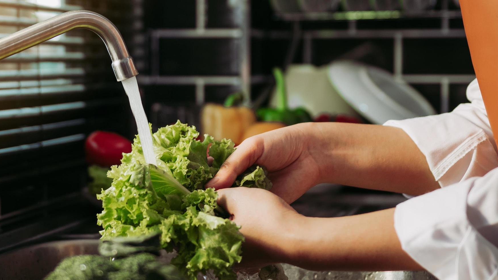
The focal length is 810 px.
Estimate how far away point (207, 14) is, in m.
1.523
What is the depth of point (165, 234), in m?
0.723
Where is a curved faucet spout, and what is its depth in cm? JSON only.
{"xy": [1, 54], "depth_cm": 74.4}
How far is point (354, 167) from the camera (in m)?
0.945
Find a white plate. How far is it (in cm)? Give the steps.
Pixel: (377, 93)
Endpoints: (329, 71), (434, 113)
Size in pixels = √((434 - 329)² + (113 - 71)²) = 113 px
Physical size ≈ 21.5 cm
Depth = focal length × physical size / size in pixels = 810 × 21.5 / 113 = 154.1 cm
